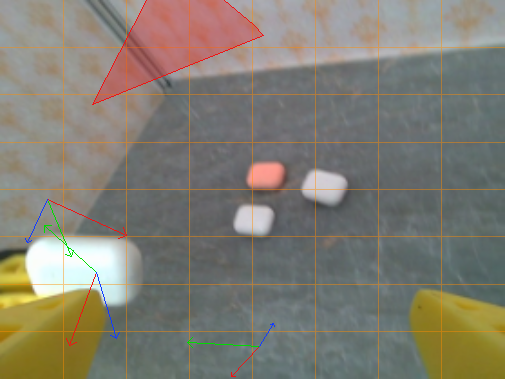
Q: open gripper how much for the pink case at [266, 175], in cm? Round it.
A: 6 centimetres.
